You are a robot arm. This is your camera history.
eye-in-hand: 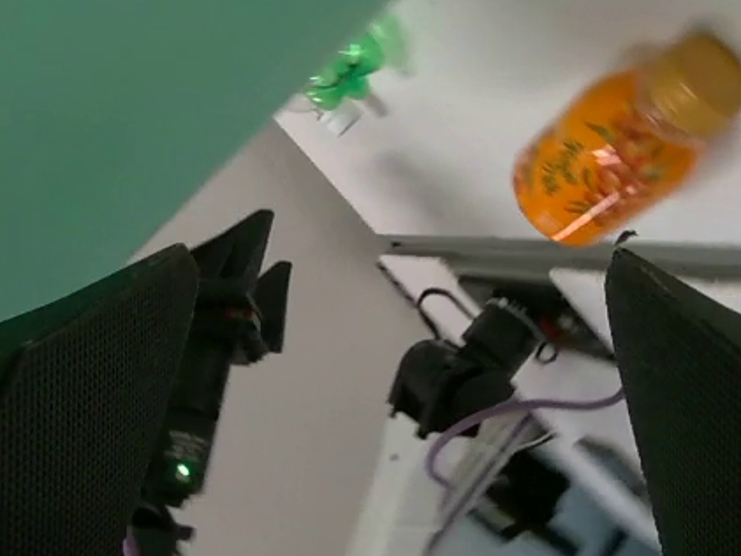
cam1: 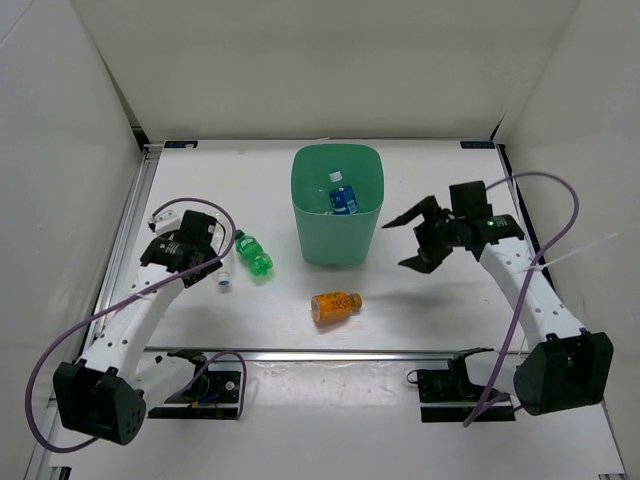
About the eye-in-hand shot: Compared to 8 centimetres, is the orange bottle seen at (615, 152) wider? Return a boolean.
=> False
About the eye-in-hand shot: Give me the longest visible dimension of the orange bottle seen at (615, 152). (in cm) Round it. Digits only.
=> 12
